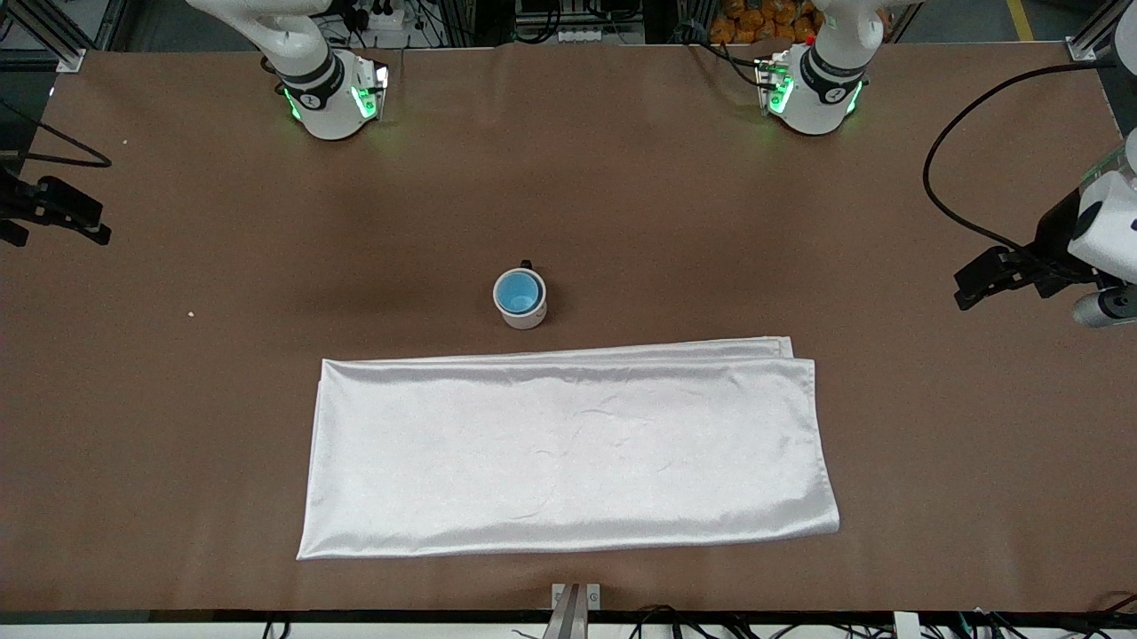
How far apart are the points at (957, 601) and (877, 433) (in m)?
0.28
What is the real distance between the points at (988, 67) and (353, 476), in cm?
160.0
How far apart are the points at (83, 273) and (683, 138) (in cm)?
126.6
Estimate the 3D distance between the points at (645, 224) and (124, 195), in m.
1.10
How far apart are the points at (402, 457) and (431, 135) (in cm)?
69.3
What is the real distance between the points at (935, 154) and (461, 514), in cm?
120.4
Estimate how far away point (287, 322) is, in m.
1.14
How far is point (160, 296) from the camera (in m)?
1.16
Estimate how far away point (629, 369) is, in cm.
106.7
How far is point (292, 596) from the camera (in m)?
0.97
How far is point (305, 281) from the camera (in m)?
1.17
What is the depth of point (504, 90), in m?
1.30
